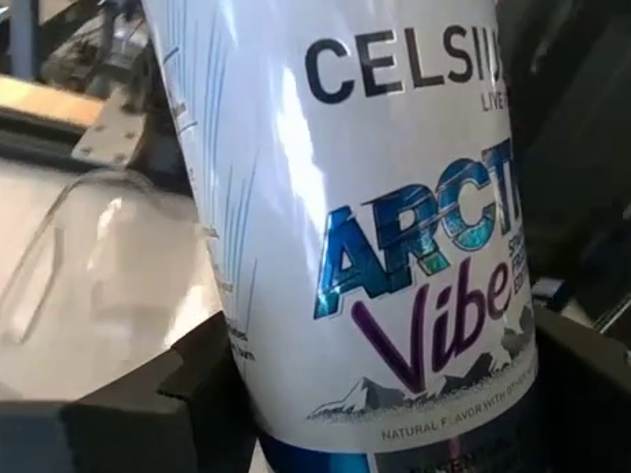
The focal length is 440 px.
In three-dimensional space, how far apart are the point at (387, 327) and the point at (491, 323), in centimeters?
Roughly 1.7cm in a straight line.
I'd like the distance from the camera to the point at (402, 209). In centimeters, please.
Maybe 6.1cm.
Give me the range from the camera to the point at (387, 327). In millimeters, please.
About 62mm from the camera.
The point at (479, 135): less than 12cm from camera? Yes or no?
Yes
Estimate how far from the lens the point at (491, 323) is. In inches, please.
Its depth is about 2.6in.
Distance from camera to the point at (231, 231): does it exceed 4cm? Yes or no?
Yes
